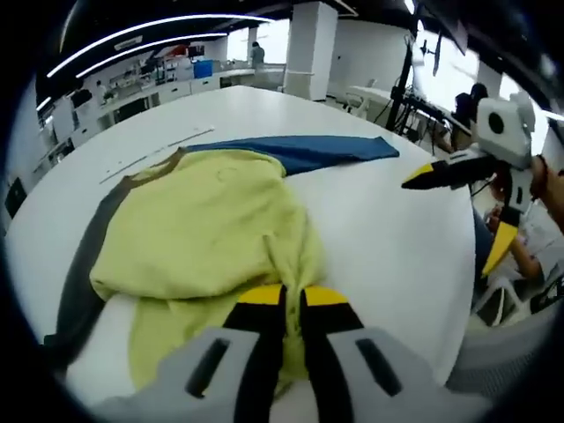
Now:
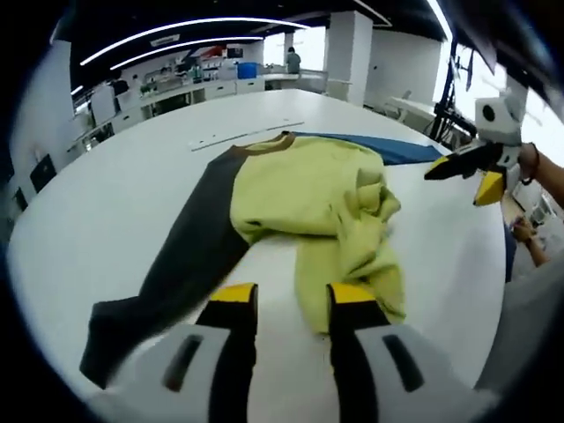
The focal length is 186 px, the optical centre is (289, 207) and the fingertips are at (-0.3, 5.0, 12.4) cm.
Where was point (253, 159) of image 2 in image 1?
[135, 192]
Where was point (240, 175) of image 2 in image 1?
[115, 217]
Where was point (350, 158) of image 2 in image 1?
[239, 175]
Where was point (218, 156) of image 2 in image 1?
[110, 191]
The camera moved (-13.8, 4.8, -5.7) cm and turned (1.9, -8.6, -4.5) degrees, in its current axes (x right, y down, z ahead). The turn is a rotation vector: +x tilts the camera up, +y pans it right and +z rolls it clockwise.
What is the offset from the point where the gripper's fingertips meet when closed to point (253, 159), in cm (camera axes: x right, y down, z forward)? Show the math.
In image 1: (135, 192)
Lens distortion: too large to triangulate
Depth ≈ 29.2 cm
Right of the camera ≈ -5.9 cm
Down from the camera ≈ -7.8 cm
Offset = (right, down, depth) - fingertips = (-5.9, -7.8, 29.2) - (-0.3, 5.0, 12.4) = (-5.6, -12.8, 16.8) cm
Between the fingers? no
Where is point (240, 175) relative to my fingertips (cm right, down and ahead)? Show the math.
In image 1: (115, 217)
Lens distortion: too large to triangulate
Depth ≈ 25.3 cm
Right of the camera ≈ -7.0 cm
Down from the camera ≈ -4.4 cm
Offset = (right, down, depth) - fingertips = (-7.0, -4.4, 25.3) - (-0.3, 5.0, 12.4) = (-6.7, -9.4, 12.9) cm
Between the fingers? no
